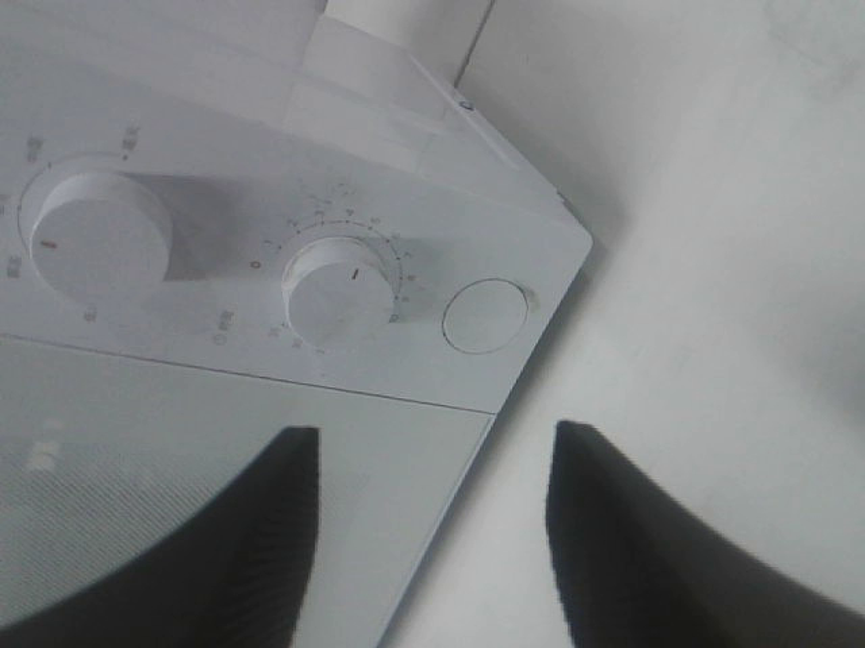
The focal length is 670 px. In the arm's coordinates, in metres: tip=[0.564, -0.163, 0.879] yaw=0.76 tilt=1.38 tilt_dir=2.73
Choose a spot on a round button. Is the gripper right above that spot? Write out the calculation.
Round button: pixel (485, 315)
Where the gripper would land: (854, 580)
Offset right in the picture ≈ -0.065 m
Offset up in the picture ≈ 0.116 m
Picture right, in the arm's axes = (cos(yaw), sin(yaw)) = (cos(0.76), sin(0.76)) = (0.725, 0.689)
Picture up, in the arm's axes = (-sin(yaw), cos(yaw)) = (-0.689, 0.725)
Move = offset right · picture right + offset up · picture up = -0.065 · (0.725, 0.689) + 0.116 · (-0.689, 0.725) = (-0.127, 0.039) m
Goal = tip + move = (0.564, -0.163) + (-0.127, 0.039) = (0.437, -0.124) m
Distance to move = √((-0.127)² + 0.039²) = 0.133 m
Lined up (within 0.02 m)? 0.133 ≥ 0.02, so no
